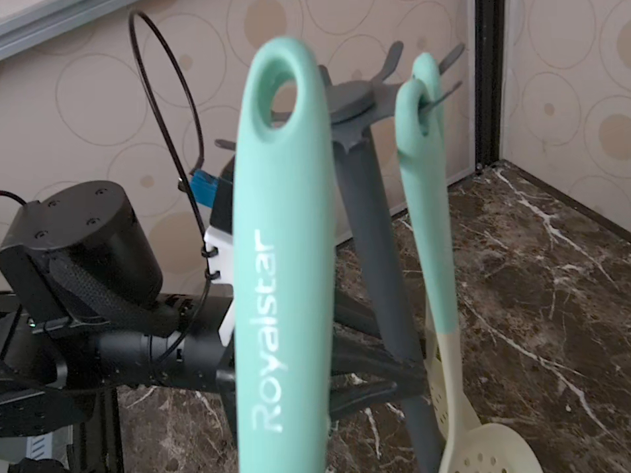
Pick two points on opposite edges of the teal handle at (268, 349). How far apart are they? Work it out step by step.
True size ≈ 1.7 cm
Opposite edges: (235, 349), (330, 349)
Apparent size = 330 − 235 = 95 px
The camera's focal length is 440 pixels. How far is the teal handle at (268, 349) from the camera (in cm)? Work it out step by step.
Depth = focal length × true size ÷ apparent size = 440 × 1.7 ÷ 95 = 7.9 cm
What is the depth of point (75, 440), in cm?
60.0
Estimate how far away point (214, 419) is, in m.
0.57
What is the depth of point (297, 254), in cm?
7.7
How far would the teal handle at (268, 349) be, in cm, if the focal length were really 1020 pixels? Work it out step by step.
Depth = focal length × true size ÷ apparent size = 1020 × 1.7 ÷ 95 = 18.3 cm
